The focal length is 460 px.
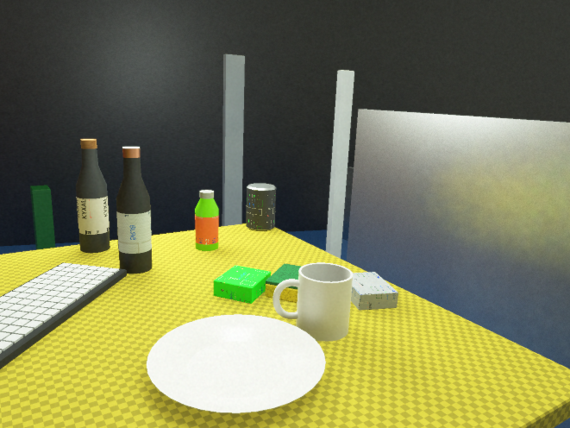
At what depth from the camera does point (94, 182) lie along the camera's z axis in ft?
3.05

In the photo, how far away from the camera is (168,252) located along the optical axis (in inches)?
38.69

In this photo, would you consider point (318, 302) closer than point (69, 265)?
Yes

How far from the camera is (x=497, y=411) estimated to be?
522mm

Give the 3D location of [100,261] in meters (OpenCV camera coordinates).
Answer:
(-0.365, 0.095, 0.912)

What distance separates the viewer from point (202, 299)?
765 mm

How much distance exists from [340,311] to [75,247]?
631 millimetres

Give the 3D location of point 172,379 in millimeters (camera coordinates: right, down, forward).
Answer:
(-130, 189, 530)

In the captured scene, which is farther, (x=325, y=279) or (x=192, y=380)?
(x=325, y=279)

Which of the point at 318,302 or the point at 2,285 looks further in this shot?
the point at 2,285

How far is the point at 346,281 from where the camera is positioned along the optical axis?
2.104 ft

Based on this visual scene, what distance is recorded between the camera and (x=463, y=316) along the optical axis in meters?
1.13

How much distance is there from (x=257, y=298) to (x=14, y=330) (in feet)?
1.17

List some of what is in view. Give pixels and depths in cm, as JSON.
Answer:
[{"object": "plate", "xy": [235, 363], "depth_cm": 58.1}, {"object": "bottle", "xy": [206, 222], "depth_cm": 98.4}, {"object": "can", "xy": [260, 207], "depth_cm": 114.3}]

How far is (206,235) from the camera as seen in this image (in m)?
0.99

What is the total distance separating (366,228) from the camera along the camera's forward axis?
138.2cm

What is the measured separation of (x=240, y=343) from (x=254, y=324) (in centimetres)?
4.0

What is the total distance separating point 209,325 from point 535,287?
0.70 m
